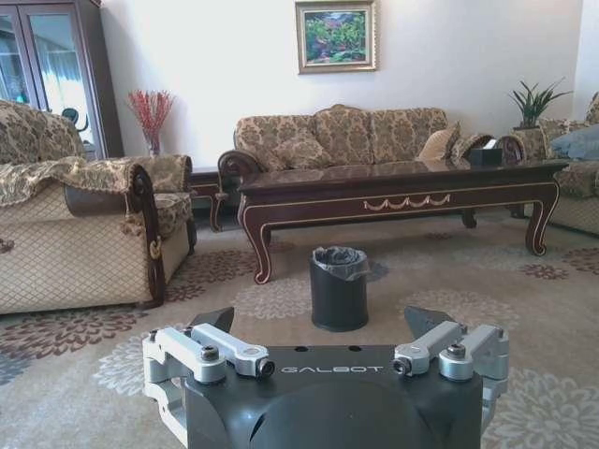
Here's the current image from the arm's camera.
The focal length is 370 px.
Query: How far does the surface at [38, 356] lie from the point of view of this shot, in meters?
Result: 1.335 meters from the camera.
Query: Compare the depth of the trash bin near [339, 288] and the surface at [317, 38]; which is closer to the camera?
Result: The nearer one is the trash bin near [339, 288].
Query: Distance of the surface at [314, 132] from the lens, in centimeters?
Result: It's 351.8 centimeters away.
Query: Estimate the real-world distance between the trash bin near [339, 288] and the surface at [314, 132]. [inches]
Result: Just about 97.0 inches.
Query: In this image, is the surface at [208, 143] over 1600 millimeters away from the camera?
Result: Yes
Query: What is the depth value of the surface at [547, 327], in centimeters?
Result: Maybe 130.8 centimeters.
